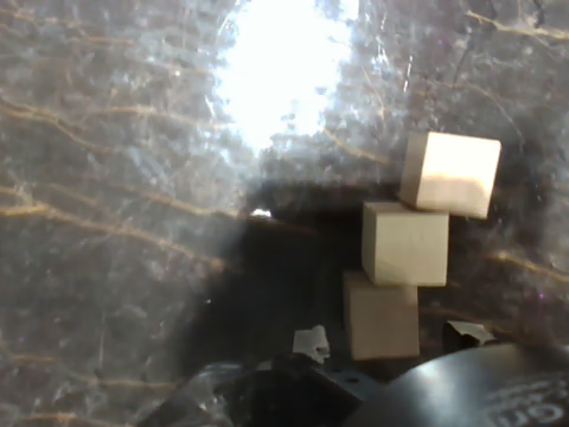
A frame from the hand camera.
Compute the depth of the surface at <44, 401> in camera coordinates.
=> 25.3 centimeters
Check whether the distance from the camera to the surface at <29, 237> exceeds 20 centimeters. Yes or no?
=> yes
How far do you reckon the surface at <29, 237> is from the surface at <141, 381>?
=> 8.3 centimeters
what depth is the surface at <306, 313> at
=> 25.1 centimeters
